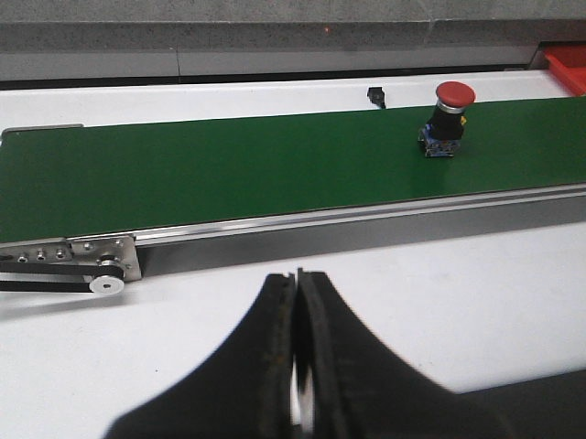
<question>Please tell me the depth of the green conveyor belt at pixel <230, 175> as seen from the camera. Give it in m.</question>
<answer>0.44 m</answer>
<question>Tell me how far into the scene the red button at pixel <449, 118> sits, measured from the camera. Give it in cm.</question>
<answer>44 cm</answer>
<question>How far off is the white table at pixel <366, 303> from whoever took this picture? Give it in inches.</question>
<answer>17 in</answer>
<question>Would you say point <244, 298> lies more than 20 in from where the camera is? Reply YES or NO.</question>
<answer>NO</answer>
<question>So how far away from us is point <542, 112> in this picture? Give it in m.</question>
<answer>0.56 m</answer>
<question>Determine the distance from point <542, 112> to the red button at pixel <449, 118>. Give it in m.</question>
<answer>0.19 m</answer>
